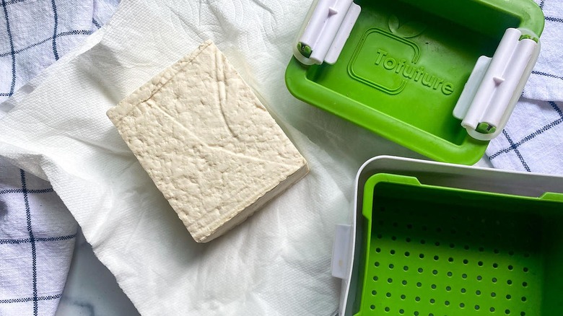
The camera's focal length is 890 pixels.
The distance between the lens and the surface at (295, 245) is 655 millimetres.
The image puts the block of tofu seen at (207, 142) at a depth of 638 millimetres.
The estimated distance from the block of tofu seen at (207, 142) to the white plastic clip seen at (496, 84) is 208 millimetres.
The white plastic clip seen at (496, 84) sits 619 millimetres from the camera.
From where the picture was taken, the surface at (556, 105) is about 668 millimetres away.
